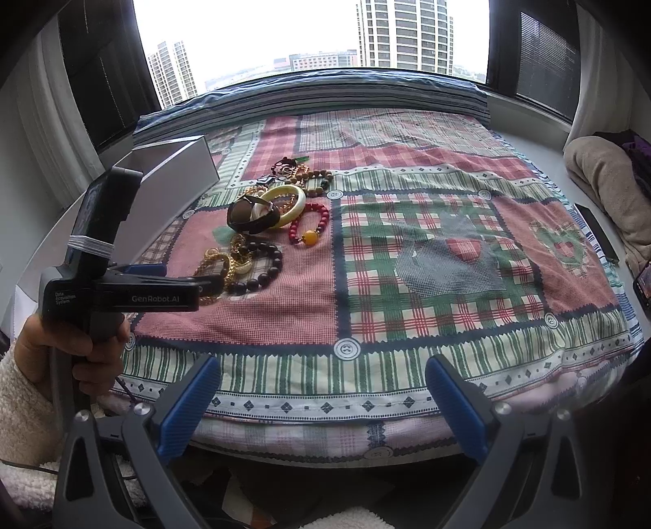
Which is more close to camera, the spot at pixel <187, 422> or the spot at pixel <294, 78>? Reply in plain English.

Comparing the spot at pixel <187, 422> and the spot at pixel <294, 78>, the smaller distance from the camera belongs to the spot at pixel <187, 422>.

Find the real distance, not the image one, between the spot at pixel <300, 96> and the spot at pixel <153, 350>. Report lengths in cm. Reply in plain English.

Straight-line distance, the spot at pixel <300, 96> to the spot at pixel <153, 350>: 71.0 cm.

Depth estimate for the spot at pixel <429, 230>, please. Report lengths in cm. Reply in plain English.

Along the camera's viewing axis, the spot at pixel <429, 230> is 29.4 cm out.

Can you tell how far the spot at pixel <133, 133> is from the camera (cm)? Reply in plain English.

The camera is separated from the spot at pixel <133, 133> by 60.0 cm.

